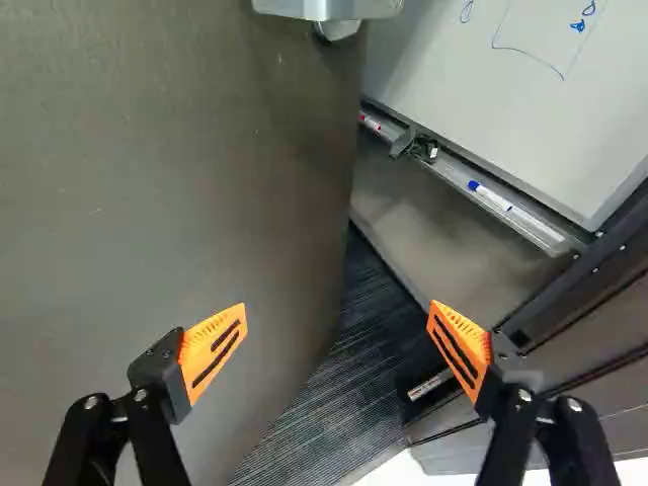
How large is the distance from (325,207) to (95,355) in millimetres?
331

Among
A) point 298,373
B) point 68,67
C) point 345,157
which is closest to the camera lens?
point 68,67

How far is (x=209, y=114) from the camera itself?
19.6 cm

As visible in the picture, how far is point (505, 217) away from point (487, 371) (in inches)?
20.92

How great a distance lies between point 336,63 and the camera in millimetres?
278

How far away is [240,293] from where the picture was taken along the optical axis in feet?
1.107

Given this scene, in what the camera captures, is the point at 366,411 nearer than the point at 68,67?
No

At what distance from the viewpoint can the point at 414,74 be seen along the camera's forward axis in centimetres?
69.3

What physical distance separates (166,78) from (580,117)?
0.613m

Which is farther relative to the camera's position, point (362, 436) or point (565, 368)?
point (362, 436)

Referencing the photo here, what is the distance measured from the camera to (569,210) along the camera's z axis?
1.552 feet

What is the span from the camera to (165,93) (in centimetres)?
16.7

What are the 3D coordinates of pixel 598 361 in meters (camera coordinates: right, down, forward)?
(0.263, 0.109, 0.229)

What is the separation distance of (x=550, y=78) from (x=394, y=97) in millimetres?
459

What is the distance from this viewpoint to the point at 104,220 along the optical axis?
0.173 metres

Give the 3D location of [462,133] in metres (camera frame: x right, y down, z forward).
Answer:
(0.334, -0.310, 0.624)

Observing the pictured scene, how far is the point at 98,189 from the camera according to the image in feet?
0.532
